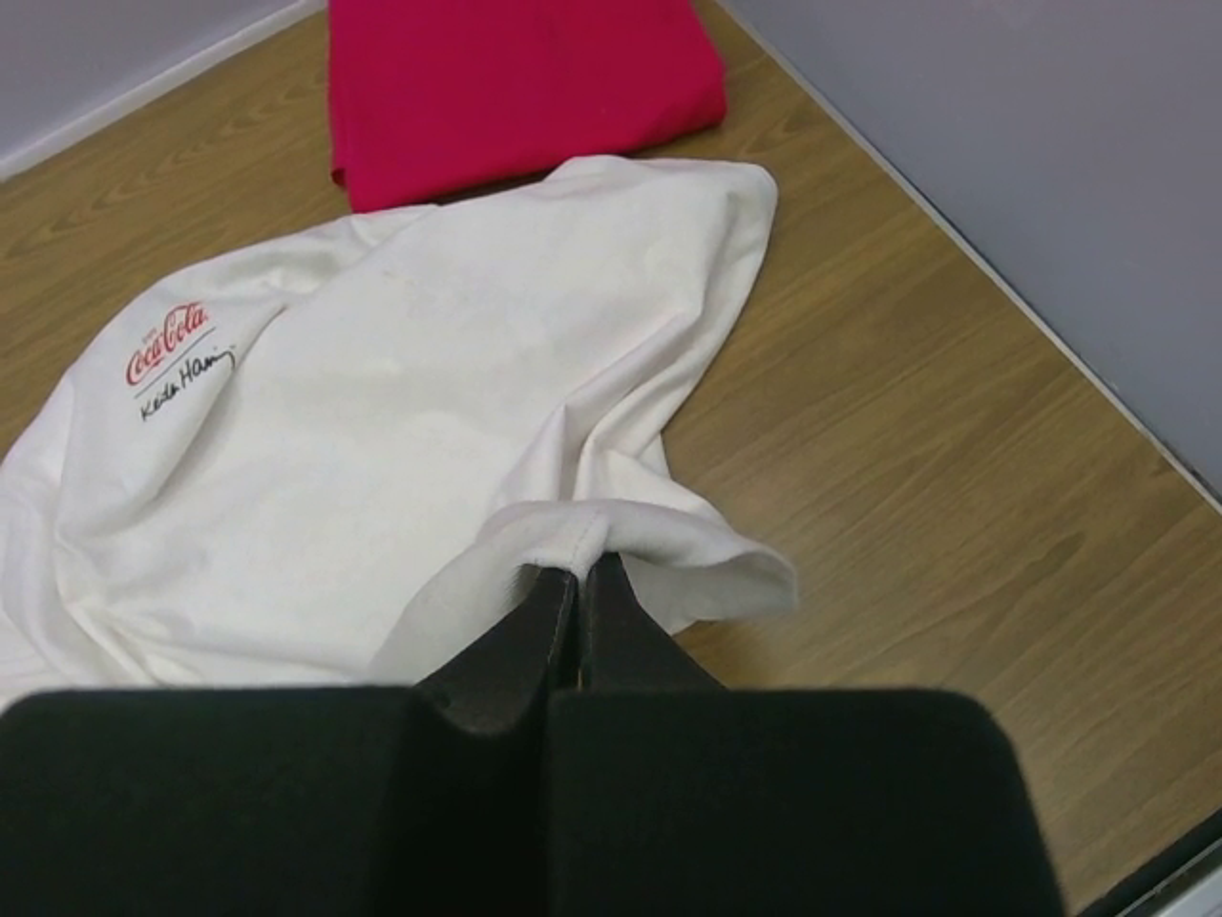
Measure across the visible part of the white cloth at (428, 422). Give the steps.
True span ≈ 36.9 cm
Edge pixels: (17, 446), (674, 409)
Span in the image = √((674 − 17)² + (446 − 409)²) = 658 px
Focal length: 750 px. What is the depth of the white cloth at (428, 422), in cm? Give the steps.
Depth = focal length × true span / span in the image = 750 × 36.9 / 658 = 42.1 cm
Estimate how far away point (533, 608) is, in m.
0.109
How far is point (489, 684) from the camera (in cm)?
8.2
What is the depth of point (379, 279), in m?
0.422
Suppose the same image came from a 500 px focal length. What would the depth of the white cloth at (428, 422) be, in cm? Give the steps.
Depth = focal length × true span / span in the image = 500 × 36.9 / 658 = 28.0 cm
